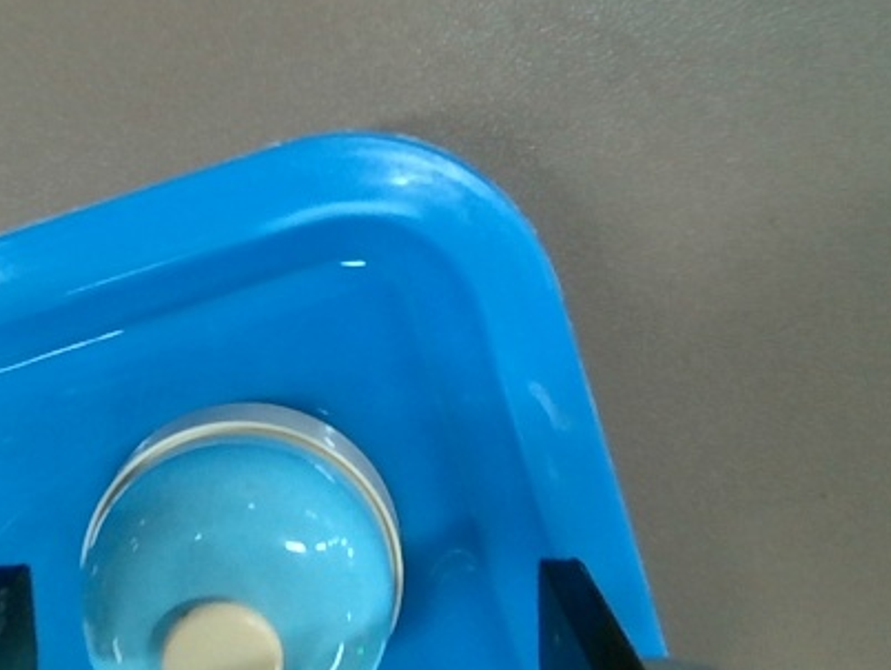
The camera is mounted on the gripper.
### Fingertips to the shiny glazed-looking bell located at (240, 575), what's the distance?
2.1 centimetres

